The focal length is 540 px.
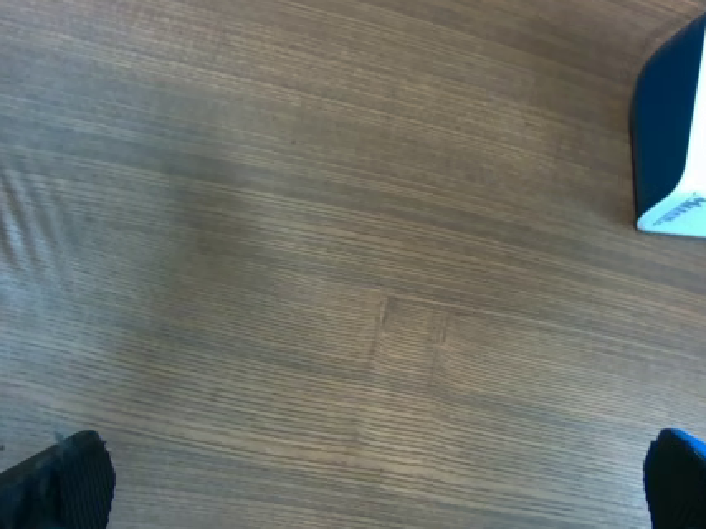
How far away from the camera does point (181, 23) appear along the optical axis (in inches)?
12.44

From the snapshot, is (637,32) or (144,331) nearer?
(144,331)

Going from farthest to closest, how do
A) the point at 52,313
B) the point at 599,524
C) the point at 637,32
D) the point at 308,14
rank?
the point at 637,32, the point at 308,14, the point at 599,524, the point at 52,313

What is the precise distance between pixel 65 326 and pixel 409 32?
0.261 meters

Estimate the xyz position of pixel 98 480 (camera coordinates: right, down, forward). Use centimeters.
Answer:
(-4.4, 3.7, 9.4)

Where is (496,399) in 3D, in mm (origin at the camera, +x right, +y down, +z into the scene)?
(81, 76, 298)

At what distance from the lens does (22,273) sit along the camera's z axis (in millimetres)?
273

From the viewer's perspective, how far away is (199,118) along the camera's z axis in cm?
30.5

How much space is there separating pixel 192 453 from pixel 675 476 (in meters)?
0.234

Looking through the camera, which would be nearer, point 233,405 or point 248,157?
point 233,405

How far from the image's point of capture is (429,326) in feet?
0.987

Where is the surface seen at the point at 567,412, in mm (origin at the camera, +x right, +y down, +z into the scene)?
(125, 86, 304)

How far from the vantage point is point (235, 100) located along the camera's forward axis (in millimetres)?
311

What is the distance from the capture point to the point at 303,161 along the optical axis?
1.016ft

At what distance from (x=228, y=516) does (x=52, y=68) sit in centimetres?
25.3

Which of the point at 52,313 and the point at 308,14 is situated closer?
the point at 52,313

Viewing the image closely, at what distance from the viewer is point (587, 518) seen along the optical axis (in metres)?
0.292

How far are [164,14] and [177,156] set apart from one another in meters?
0.088

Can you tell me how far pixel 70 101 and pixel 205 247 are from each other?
0.352 feet

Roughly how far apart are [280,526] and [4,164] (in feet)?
0.758

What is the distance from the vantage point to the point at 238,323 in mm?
284

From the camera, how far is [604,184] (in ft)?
1.116

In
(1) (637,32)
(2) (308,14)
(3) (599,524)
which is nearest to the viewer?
(3) (599,524)
